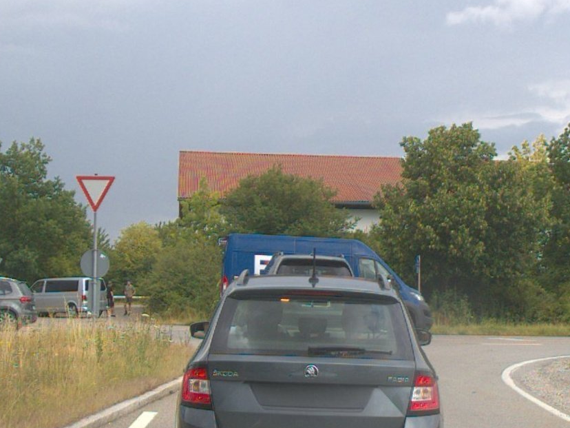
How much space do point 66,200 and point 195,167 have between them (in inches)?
460

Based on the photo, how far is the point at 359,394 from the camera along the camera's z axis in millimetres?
6049

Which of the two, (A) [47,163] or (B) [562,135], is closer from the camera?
(B) [562,135]

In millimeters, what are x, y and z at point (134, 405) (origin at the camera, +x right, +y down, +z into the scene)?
(-1566, 1901, 11559)

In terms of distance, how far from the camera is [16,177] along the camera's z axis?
2337 inches

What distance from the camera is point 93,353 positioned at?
15984 mm

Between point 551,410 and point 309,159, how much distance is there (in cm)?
6194

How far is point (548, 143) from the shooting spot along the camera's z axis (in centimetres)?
6033

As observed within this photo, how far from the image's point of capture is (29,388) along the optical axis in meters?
12.0

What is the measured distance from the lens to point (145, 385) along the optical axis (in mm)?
12576

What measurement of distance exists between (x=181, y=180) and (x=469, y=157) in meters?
22.9

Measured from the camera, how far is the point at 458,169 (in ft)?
156

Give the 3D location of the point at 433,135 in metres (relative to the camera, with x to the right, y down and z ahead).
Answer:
(6.25, -3.14, 46.87)

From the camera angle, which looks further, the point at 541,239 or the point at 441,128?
the point at 541,239

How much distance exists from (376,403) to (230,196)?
4813cm

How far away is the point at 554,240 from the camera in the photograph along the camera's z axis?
55.6 m

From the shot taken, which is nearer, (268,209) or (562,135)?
(268,209)

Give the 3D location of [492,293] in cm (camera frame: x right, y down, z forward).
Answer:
(960, 353, 5115)

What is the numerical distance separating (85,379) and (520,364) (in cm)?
993

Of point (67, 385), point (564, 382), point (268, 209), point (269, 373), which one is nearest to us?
point (269, 373)

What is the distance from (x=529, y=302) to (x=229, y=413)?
45136 millimetres

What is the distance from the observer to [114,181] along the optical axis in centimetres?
2322

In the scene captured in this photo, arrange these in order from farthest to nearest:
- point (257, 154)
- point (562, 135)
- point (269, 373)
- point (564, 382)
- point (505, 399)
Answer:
point (257, 154), point (562, 135), point (564, 382), point (505, 399), point (269, 373)
